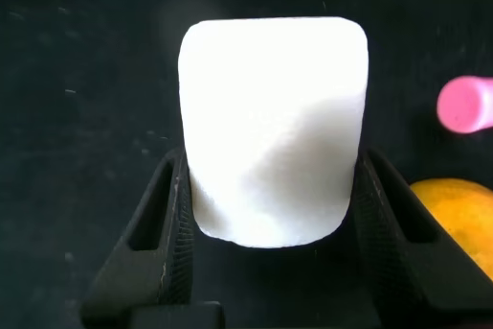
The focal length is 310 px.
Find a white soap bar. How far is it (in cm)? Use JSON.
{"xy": [273, 72], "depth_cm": 8.3}
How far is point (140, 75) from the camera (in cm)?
17.0
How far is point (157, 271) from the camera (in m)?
0.069
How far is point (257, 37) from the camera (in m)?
0.082
